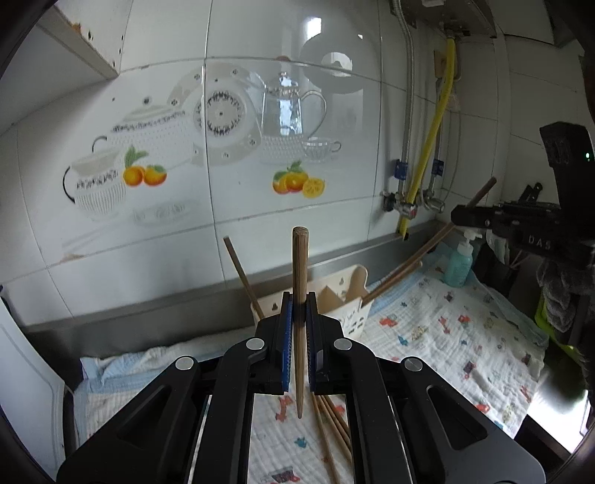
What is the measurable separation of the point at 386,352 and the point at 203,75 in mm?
539

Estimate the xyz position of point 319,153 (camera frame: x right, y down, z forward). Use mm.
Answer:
(33, -147, 369)

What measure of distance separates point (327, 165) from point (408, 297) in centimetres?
36.3

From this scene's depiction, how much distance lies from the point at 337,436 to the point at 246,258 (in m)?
0.33

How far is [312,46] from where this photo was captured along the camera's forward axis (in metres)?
0.27

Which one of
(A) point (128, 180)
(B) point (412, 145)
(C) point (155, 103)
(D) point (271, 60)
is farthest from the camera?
(B) point (412, 145)

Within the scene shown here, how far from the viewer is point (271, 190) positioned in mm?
356

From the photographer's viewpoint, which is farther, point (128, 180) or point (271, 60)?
point (271, 60)

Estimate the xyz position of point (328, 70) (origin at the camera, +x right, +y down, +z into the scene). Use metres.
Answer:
(0.047, -0.284, 0.304)

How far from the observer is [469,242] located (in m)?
0.53

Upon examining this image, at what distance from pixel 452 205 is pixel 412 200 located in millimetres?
202

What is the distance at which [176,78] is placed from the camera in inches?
8.33

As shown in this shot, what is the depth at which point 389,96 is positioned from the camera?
381mm

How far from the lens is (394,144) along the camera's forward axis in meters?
0.44

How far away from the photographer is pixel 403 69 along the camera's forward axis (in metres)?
0.36

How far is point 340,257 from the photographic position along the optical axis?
1.520 feet

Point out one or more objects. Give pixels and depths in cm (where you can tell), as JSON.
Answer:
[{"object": "cream utensil holder", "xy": [350, 294]}, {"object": "patterned cloth", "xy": [446, 335], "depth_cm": 38.4}, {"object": "wooden chopstick", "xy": [299, 268]}]

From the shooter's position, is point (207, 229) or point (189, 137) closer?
point (189, 137)
